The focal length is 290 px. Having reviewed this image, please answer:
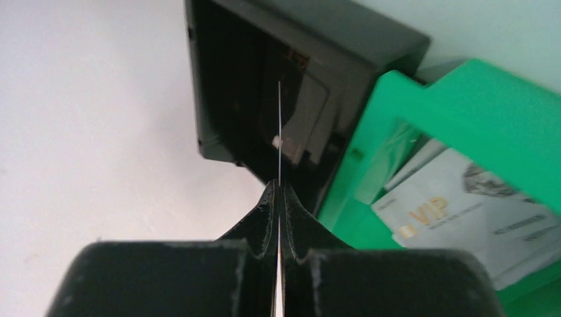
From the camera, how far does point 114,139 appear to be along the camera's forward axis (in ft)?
0.870

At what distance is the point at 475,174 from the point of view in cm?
14.2

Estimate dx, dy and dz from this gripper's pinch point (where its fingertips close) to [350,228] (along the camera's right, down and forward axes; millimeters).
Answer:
(51, 35, 62)

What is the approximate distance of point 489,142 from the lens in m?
0.078

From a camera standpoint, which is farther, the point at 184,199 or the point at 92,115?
the point at 184,199

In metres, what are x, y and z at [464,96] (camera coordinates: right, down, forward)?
(0.065, -0.022, 0.101)

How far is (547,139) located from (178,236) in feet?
1.009

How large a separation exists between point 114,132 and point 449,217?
0.918ft

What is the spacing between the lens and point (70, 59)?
242 mm

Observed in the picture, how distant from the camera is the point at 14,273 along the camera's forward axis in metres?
0.225

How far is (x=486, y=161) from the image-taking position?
80 millimetres

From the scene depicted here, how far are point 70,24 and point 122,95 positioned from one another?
6.8cm

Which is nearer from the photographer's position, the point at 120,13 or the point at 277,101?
the point at 277,101

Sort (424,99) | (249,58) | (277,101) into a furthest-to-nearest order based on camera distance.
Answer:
(277,101), (249,58), (424,99)

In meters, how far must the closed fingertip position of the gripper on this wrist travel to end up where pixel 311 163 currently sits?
0.089

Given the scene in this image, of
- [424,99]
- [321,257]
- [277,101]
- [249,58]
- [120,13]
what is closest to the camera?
[321,257]

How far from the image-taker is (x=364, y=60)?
0.098 metres

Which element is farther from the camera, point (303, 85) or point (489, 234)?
point (303, 85)

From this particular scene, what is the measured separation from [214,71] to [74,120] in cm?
14.9

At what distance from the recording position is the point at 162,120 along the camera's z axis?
0.292 m

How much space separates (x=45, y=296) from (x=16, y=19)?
226 millimetres

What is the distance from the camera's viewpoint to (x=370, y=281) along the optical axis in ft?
0.101

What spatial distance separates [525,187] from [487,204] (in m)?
0.080

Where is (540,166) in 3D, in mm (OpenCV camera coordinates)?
(67, 2, 74)

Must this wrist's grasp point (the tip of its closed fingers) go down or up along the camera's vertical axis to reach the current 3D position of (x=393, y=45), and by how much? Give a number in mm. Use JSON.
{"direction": "up", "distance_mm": 64}

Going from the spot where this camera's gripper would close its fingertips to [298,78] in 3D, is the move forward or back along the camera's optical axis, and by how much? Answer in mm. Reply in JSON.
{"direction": "forward", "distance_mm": 59}

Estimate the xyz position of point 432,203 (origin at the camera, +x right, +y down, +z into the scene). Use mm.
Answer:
(88, 27, 167)
